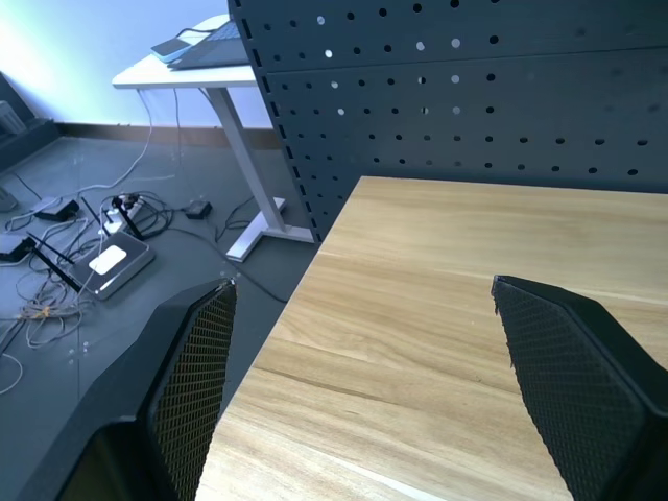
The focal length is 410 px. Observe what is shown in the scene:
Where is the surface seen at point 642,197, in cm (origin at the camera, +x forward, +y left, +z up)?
(29.9, -22.7, 4.0)

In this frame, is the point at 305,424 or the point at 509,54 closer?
the point at 305,424

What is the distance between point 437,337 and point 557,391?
184 millimetres

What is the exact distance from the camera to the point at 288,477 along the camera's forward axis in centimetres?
21.7

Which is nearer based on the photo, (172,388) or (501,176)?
(172,388)

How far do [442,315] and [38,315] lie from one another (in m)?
1.677

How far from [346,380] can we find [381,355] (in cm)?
2.7

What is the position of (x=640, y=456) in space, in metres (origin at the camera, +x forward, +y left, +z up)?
(0.059, -0.045, -0.030)

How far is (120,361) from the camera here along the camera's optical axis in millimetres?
66

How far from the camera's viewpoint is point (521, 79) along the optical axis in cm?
28.8

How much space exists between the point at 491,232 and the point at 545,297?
0.236 metres

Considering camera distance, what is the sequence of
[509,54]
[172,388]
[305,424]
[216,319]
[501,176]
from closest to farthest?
[172,388], [216,319], [305,424], [509,54], [501,176]

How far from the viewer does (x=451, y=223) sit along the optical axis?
0.320 m

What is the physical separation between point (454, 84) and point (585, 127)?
99mm

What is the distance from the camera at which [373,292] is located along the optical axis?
296 mm

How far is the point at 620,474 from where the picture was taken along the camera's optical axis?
62 mm

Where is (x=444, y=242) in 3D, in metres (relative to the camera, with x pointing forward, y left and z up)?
(0.309, -0.082, 0.007)

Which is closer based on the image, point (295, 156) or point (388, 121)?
point (388, 121)

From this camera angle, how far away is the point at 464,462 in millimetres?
203

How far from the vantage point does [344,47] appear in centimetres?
33.4

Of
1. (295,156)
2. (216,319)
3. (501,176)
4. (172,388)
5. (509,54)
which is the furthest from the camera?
(295,156)

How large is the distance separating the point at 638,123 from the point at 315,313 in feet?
0.846

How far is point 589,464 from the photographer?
0.224 ft
